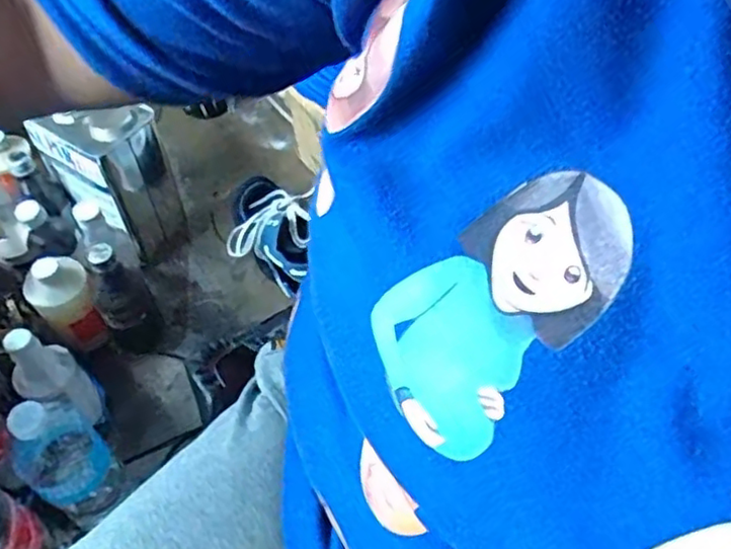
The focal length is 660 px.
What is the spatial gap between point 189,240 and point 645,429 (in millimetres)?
917

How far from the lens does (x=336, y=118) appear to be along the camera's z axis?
20.1cm

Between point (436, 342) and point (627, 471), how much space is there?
0.197ft

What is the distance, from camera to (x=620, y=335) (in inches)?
6.92

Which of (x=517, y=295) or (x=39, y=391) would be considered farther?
(x=39, y=391)

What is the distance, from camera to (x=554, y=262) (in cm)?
18.2

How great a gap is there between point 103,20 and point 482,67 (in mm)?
148

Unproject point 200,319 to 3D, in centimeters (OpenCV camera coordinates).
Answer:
(-23.3, 6.4, 93.6)

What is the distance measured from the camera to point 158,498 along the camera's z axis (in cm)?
37.2

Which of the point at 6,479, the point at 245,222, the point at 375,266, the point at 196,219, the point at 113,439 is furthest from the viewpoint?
the point at 196,219

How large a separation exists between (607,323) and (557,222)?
3.1cm

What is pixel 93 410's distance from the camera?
0.807 m

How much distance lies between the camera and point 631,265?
175 mm

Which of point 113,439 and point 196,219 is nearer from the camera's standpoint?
point 113,439

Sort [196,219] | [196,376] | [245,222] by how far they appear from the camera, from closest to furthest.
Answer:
1. [196,376]
2. [245,222]
3. [196,219]

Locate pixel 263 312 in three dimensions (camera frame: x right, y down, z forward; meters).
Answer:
(-0.147, 0.055, 0.951)

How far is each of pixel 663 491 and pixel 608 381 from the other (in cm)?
3.0

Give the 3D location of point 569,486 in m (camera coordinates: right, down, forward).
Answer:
(0.055, 0.057, 0.178)

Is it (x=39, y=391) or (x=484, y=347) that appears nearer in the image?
(x=484, y=347)

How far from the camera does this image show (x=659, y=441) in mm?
170

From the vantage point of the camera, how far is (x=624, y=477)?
0.172 meters

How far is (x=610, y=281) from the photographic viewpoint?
0.177 meters

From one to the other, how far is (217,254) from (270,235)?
0.425 ft
